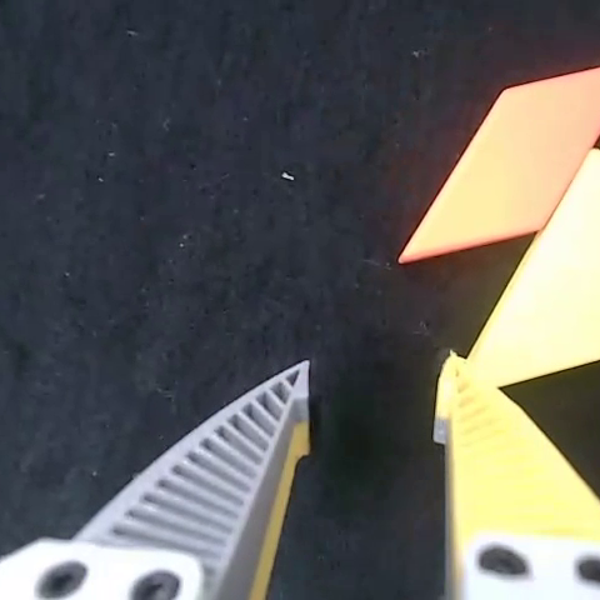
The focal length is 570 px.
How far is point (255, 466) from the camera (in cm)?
9.6
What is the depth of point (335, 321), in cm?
14.1
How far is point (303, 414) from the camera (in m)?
0.117
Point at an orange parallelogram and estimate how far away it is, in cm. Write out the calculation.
Position in the image: (516, 169)
Edges: (477, 134), (565, 188)
Size in the image = √((565 − 477)² + (188 − 134)²) = 103 px
Actual size ≈ 2.5 cm
Distance from the camera = focal length × actual size / size in the image = 570 × 2.5 / 103 = 13.8 cm
